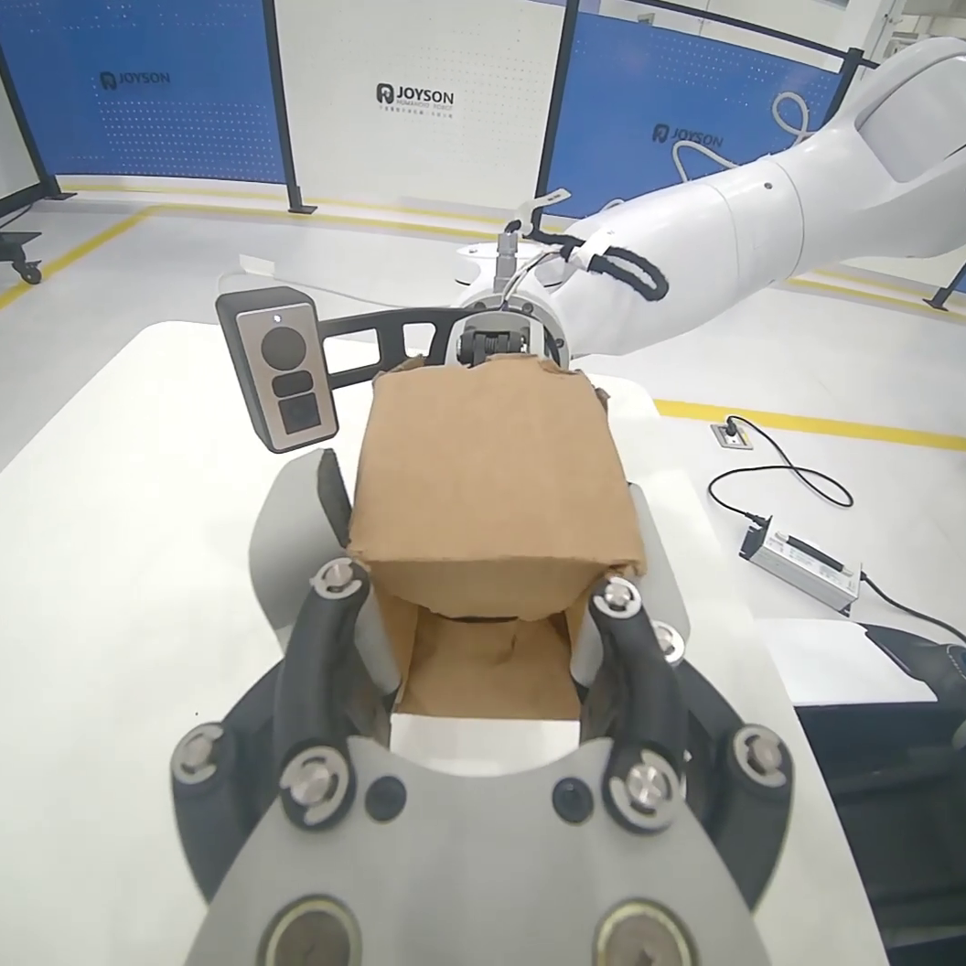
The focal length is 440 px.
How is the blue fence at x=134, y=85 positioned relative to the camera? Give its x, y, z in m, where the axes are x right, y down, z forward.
(-1.822, -2.114, 2.034)

